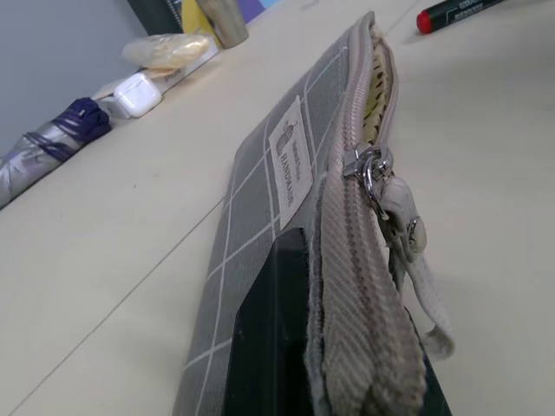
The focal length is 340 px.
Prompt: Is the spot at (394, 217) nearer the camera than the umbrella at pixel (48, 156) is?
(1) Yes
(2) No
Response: 1

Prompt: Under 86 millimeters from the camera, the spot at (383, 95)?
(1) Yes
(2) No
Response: 2

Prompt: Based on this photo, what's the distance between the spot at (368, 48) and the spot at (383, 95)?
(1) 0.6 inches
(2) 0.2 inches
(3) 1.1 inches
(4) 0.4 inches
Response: 3

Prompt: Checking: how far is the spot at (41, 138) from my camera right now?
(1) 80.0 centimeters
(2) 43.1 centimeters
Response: 2

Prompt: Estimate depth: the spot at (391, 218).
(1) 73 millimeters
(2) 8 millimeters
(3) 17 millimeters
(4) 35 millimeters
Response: 1

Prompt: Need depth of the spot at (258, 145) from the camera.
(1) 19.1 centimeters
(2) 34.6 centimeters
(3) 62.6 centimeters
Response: 1

